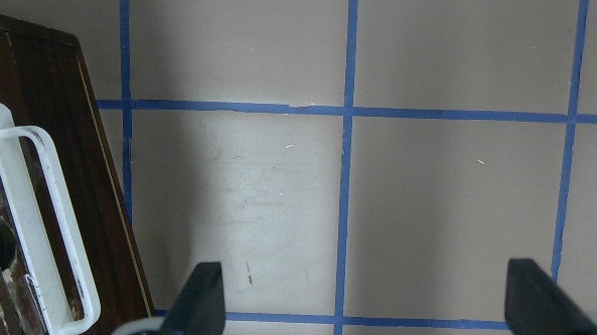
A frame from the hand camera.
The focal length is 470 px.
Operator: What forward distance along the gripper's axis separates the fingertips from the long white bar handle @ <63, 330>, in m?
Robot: 0.171 metres
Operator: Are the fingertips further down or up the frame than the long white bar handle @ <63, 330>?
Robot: Up
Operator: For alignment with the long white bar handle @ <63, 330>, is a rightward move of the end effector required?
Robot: No
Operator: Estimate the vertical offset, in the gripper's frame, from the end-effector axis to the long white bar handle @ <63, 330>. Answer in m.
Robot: Down: 0.132 metres
